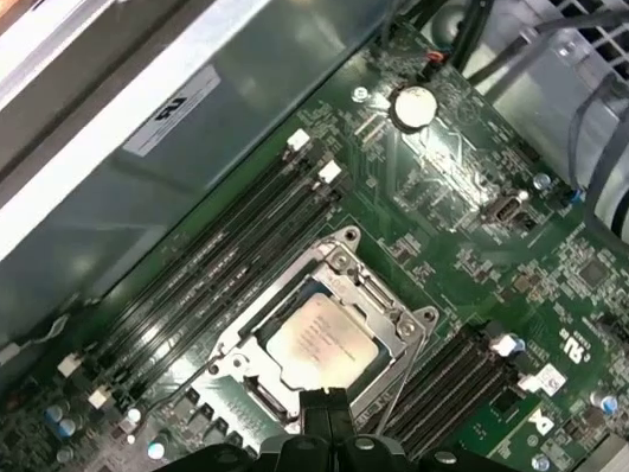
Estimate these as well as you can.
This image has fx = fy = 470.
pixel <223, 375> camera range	229mm
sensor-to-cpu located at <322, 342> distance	224mm
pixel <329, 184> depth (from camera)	221mm
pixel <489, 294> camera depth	237mm
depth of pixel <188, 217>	229mm
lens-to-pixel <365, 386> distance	231mm
